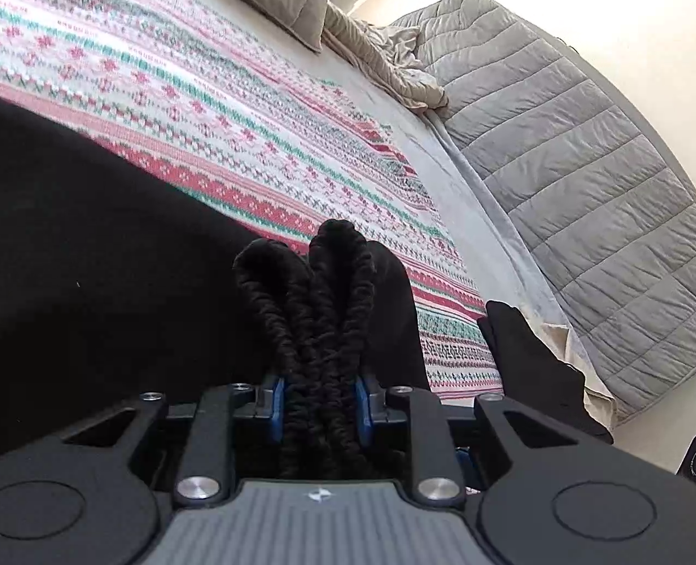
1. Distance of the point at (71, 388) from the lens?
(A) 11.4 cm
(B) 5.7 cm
A
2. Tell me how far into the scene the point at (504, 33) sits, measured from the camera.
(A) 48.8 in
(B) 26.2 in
A
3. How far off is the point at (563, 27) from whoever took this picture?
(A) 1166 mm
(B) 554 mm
A
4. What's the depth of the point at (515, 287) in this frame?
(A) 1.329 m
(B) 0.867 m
B
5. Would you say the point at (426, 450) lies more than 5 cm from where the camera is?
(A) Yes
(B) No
A
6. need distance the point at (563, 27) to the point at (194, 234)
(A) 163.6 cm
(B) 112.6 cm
A
